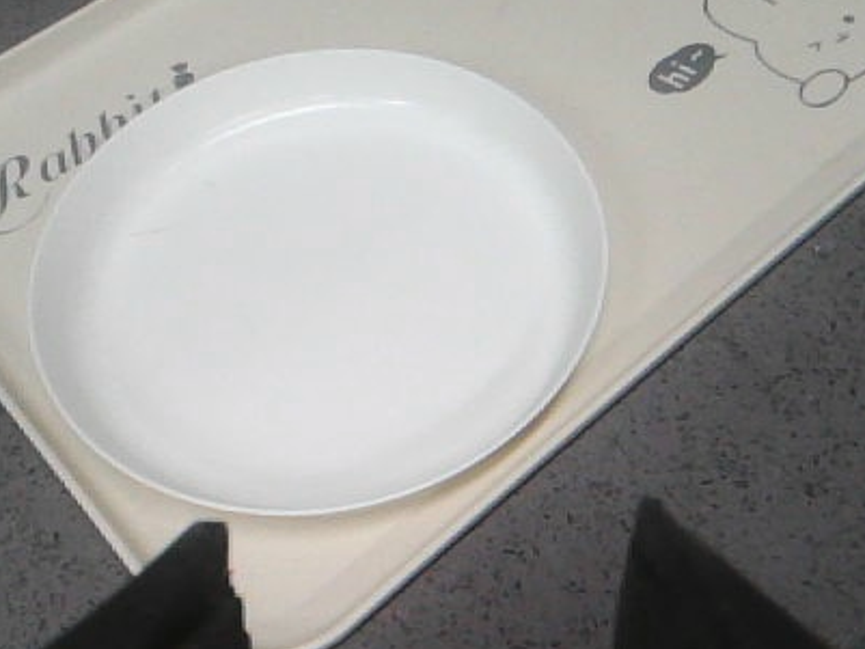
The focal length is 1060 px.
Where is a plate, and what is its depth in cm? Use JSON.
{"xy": [318, 283], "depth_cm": 35.3}
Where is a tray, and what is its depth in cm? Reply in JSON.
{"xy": [738, 48], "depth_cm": 40.1}
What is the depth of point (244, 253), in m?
0.361
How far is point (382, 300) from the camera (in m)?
0.347
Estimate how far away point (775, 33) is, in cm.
40.4
